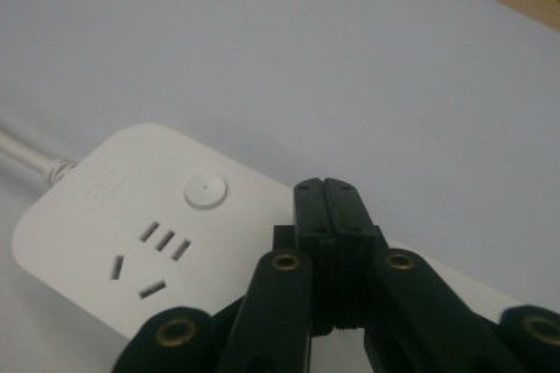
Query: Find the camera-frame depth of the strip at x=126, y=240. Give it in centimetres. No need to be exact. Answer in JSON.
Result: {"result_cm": 11}
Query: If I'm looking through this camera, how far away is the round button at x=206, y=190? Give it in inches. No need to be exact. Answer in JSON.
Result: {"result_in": 5}
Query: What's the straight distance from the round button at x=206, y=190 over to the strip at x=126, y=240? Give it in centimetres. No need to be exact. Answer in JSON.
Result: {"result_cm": 3}
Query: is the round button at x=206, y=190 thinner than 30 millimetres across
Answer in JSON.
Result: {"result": true}
